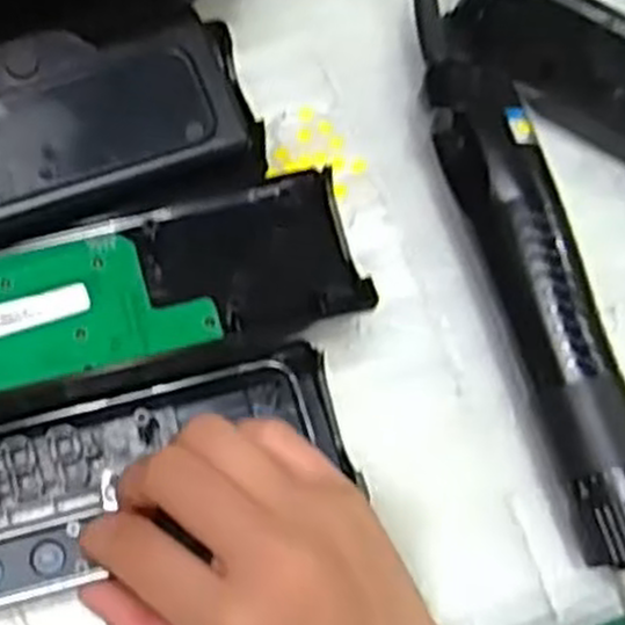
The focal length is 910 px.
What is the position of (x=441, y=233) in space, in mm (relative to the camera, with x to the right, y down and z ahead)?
(50, -32, 380)

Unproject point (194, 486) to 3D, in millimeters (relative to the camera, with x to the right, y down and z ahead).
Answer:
(-36, 53, 274)

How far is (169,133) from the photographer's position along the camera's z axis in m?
0.326

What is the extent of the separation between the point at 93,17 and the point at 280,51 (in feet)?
0.335

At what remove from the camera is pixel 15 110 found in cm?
31.5

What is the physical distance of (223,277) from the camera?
33.7cm

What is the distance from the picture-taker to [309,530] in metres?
0.273

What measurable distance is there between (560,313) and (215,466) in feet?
0.480

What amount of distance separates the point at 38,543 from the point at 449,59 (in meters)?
0.245

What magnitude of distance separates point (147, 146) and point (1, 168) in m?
0.052

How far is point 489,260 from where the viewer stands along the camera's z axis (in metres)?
0.361

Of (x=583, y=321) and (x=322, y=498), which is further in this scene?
(x=583, y=321)

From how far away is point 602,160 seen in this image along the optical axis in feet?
1.340

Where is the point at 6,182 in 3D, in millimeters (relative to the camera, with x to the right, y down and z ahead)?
(-106, -45, 307)

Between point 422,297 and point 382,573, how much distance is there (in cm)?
12.3

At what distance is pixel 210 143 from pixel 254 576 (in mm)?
154

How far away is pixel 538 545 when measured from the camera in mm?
344

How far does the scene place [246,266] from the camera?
1.116 ft

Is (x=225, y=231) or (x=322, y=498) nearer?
(x=322, y=498)

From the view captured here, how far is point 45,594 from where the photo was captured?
30.8cm
